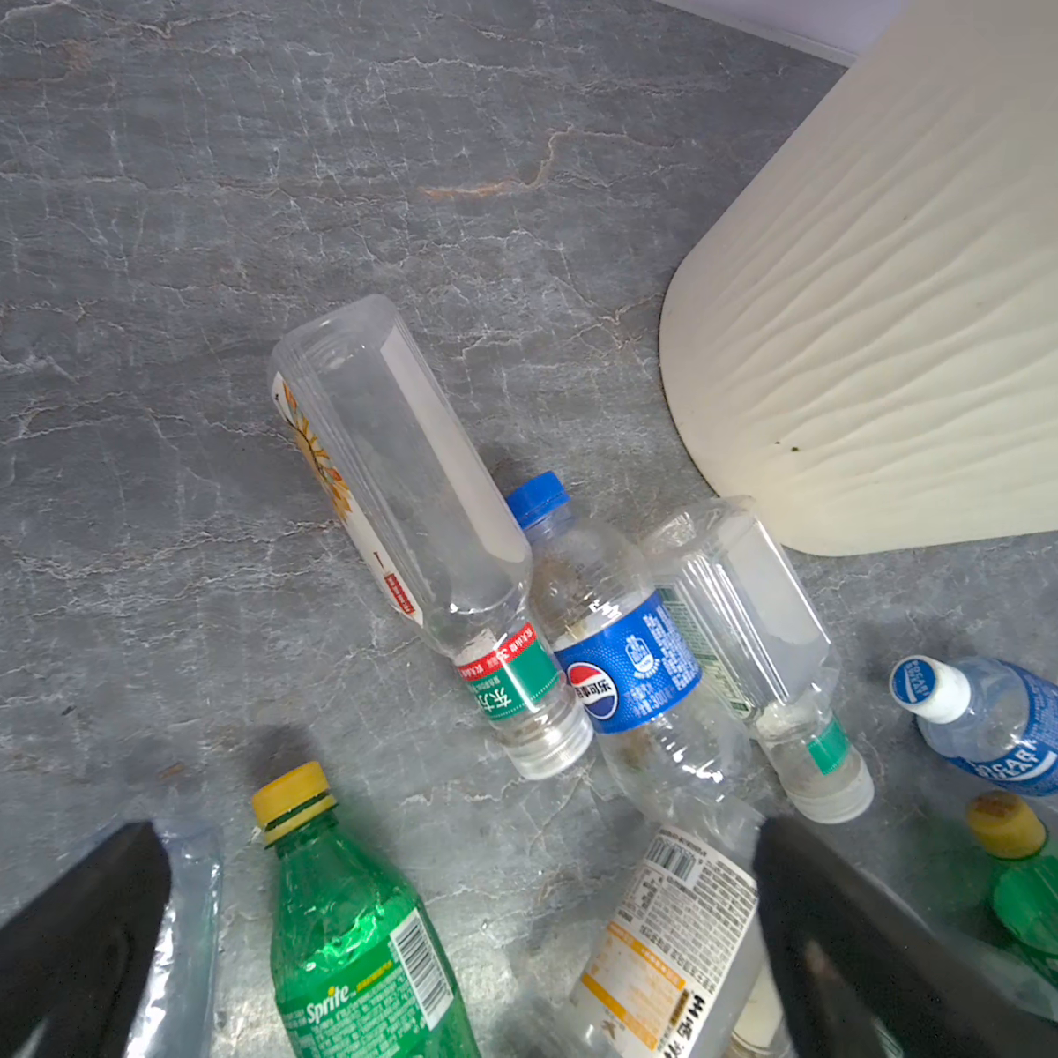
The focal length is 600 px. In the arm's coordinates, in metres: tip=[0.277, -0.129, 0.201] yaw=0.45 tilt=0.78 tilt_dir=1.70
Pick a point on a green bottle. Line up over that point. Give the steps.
Green bottle: pixel (363, 979)
Where the gripper would land: (322, 761)
Error right in the image: about 0.013 m
Error up in the image: about -0.063 m
Image right, in the arm's axes = (cos(yaw), sin(yaw)) = (cos(0.45), sin(0.45)) = (0.900, 0.435)
Image up, in the arm's axes = (-sin(yaw), cos(yaw)) = (-0.435, 0.900)
Move = error right * image right + error up * image up = 0.013 * (0.900, 0.435) + (-0.063) * (-0.435, 0.900) = (0.039, -0.051) m
Goal = tip + move = (0.277, -0.129) + (0.039, -0.051) = (0.316, -0.180) m
Length of the move = sqrt(0.039^2 + (-0.051)^2) = 0.064 m
Already lined up (within 0.02 m)? 0.064 >= 0.02, so no
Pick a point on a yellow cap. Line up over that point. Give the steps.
Yellow cap: pixel (293, 799)
Where the gripper would land: (322, 761)
Error right in the image: about -0.012 m
Error up in the image: about -0.011 m
Image right, in the arm's axes = (cos(yaw), sin(yaw)) = (cos(0.45), sin(0.45)) = (0.900, 0.435)
Image up, in the arm's axes = (-sin(yaw), cos(yaw)) = (-0.435, 0.900)
Move = error right * image right + error up * image up = -0.012 * (0.900, 0.435) + (-0.011) * (-0.435, 0.900) = (-0.006, -0.015) m
Goal = tip + move = (0.277, -0.129) + (-0.006, -0.015) = (0.271, -0.144) m
Length of the move = sqrt((-0.006)^2 + (-0.015)^2) = 0.016 m
Already lined up (within 0.02 m)? 0.016 < 0.02, so yes
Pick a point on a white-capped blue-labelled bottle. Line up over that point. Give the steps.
White-capped blue-labelled bottle: pixel (1004, 725)
Where the gripper would land: (322, 761)
Error right in the image: about 0.355 m
Error up in the image: about 0.008 m
Image right, in the arm's axes = (cos(yaw), sin(yaw)) = (cos(0.45), sin(0.45)) = (0.900, 0.435)
Image up, in the arm's axes = (-sin(yaw), cos(yaw)) = (-0.435, 0.900)
Move = error right * image right + error up * image up = 0.355 * (0.900, 0.435) + 0.008 * (-0.435, 0.900) = (0.316, 0.162) m
Goal = tip + move = (0.277, -0.129) + (0.316, 0.162) = (0.593, 0.033) m
Length of the move = sqrt(0.316^2 + 0.162^2) = 0.355 m
Already lined up (within 0.02 m)? 0.355 >= 0.02, so no
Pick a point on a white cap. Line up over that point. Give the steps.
White cap: pixel (927, 685)
Where the gripper would land: (322, 761)
Error right in the image: about 0.325 m
Error up in the image: about 0.027 m
Image right, in the arm's axes = (cos(yaw), sin(yaw)) = (cos(0.45), sin(0.45)) = (0.900, 0.435)
Image up, in the arm's axes = (-sin(yaw), cos(yaw)) = (-0.435, 0.900)
Move = error right * image right + error up * image up = 0.325 * (0.900, 0.435) + 0.027 * (-0.435, 0.900) = (0.281, 0.166) m
Goal = tip + move = (0.277, -0.129) + (0.281, 0.166) = (0.558, 0.037) m
Length of the move = sqrt(0.281^2 + 0.166^2) = 0.326 m
Already lined up (within 0.02 m)? 0.326 >= 0.02, so no
